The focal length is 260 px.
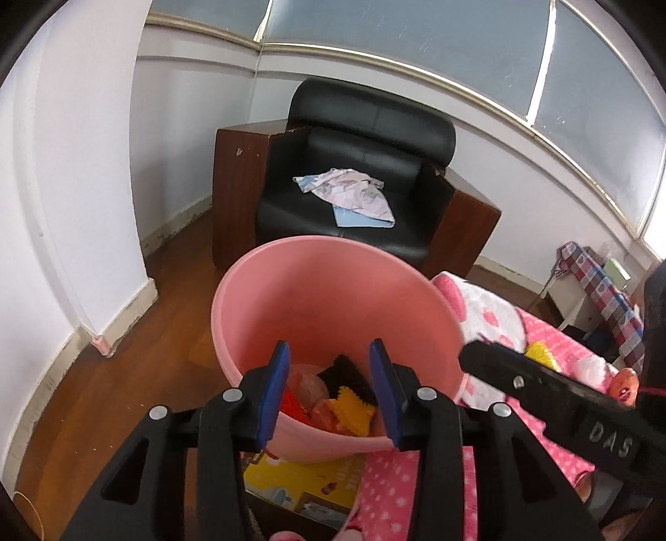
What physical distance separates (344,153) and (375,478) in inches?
44.88

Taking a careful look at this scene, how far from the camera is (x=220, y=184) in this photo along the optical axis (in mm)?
735

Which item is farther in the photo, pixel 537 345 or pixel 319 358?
pixel 319 358

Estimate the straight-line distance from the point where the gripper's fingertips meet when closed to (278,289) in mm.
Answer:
164

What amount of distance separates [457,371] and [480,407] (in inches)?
2.18

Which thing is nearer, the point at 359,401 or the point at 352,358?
the point at 359,401

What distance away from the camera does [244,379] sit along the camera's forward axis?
0.090 m

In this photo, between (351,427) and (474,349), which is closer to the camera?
(474,349)

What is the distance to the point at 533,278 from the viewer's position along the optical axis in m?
1.503

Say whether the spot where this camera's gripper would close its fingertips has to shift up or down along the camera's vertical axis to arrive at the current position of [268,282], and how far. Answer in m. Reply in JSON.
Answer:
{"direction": "up", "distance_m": 0.035}

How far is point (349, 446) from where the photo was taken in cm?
12.7

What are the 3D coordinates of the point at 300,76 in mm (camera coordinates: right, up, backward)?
(-167, 1121, -1058)

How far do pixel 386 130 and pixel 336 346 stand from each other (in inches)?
41.71

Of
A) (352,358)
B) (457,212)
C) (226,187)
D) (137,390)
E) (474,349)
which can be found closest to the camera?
(474,349)

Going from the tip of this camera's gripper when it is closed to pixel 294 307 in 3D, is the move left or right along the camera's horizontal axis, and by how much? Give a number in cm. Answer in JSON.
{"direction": "left", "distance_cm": 4.5}

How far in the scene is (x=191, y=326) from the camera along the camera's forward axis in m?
0.722

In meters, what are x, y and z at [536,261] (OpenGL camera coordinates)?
(1.489, 0.151, -1.423)

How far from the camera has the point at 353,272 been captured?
0.300m

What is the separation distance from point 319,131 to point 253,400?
47.29 inches

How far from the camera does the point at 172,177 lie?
3.024 ft

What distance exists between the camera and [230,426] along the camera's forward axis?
0.208 feet

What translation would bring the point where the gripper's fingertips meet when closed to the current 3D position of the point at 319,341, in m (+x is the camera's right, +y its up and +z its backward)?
(-0.016, -0.049, -0.230)

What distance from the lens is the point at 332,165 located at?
105.7 centimetres

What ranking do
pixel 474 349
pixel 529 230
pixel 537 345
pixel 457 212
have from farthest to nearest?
1. pixel 529 230
2. pixel 457 212
3. pixel 537 345
4. pixel 474 349

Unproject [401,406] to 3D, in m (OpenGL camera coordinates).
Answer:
(0.023, -0.040, -0.075)

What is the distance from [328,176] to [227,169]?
0.346m

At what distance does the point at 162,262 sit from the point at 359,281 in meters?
0.943
